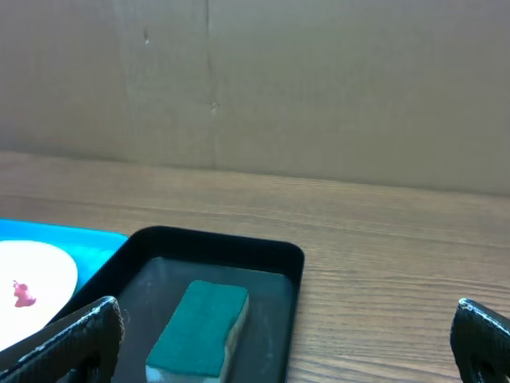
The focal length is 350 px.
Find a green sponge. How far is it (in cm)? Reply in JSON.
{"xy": [192, 351], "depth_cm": 25.5}
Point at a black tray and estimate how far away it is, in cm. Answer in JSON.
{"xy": [168, 256], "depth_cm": 39.4}
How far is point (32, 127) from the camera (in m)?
0.639
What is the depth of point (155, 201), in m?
0.520
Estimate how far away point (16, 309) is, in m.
0.312
